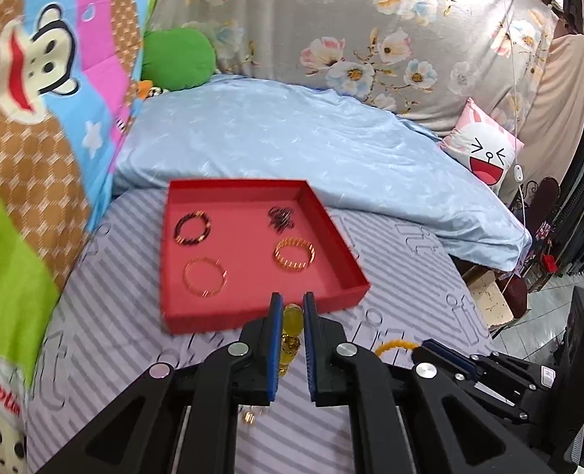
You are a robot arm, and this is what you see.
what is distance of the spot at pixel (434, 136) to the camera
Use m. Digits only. 1.080
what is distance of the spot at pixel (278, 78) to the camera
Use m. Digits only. 1.008
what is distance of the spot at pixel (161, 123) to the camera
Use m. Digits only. 0.531
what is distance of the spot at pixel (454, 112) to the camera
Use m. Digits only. 1.032
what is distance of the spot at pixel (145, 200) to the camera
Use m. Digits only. 0.396
